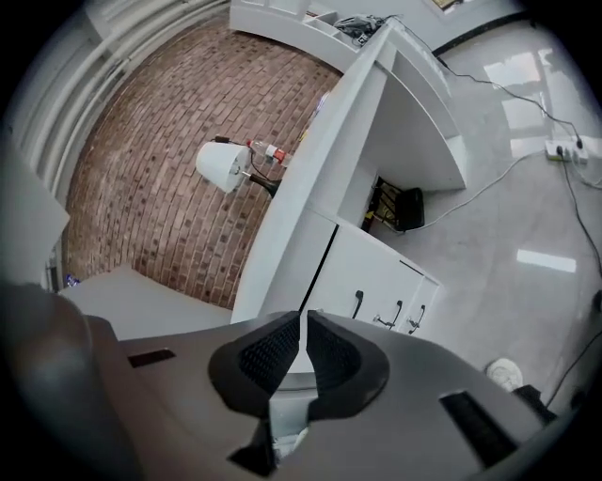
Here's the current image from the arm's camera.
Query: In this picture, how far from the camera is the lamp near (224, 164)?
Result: 0.449 metres
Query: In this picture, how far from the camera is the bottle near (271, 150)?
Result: 0.578 metres
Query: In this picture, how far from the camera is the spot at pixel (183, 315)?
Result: 0.518 metres
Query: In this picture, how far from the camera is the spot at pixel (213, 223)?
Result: 0.733 metres
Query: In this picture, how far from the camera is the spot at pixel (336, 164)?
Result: 0.224 metres
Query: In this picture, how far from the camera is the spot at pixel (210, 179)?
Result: 0.513 metres
